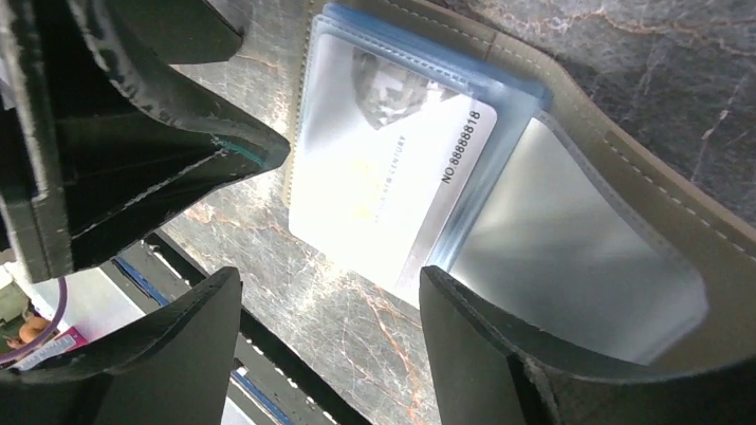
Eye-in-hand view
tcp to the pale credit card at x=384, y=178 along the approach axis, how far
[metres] Around 0.025 metres
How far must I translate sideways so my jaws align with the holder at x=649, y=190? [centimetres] Right: 8.0 centimetres
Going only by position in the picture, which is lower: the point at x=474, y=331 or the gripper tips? The point at x=474, y=331
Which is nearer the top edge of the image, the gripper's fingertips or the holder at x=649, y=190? The holder at x=649, y=190
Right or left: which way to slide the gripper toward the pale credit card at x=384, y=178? Right
